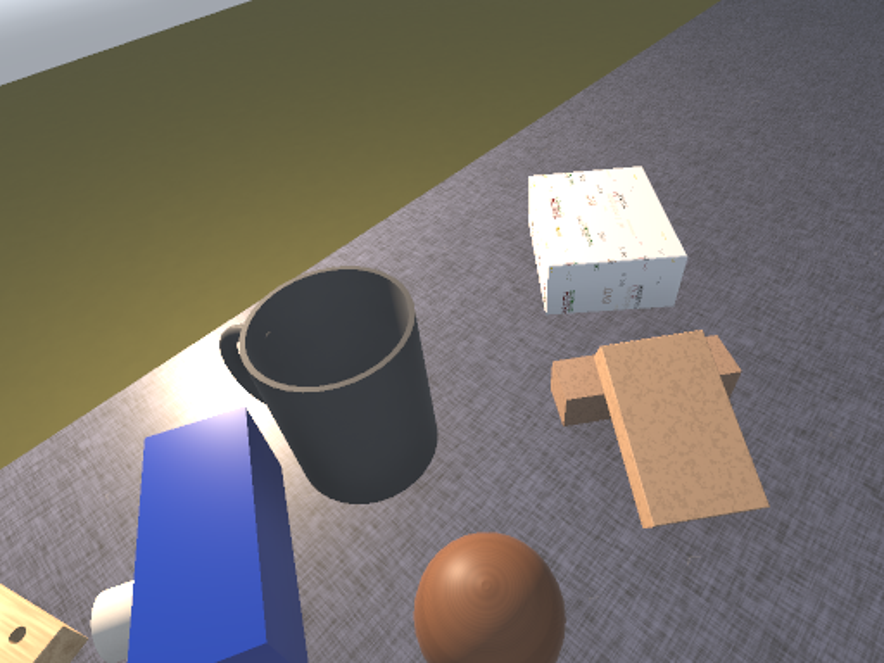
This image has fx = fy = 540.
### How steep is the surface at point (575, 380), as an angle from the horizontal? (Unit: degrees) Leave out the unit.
0

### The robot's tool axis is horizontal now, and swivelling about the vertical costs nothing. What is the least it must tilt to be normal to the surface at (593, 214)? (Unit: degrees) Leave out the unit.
90

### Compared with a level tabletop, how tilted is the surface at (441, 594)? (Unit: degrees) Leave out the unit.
35

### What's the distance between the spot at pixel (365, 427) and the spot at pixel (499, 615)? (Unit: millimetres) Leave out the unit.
105

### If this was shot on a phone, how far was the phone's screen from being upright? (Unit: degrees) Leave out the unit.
45

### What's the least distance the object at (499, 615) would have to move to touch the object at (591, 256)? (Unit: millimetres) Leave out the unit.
192

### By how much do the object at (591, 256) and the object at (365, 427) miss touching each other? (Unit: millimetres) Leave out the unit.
119

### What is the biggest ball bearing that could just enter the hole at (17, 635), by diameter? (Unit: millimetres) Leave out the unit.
8

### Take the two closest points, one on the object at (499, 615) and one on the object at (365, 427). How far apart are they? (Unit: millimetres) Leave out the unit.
58

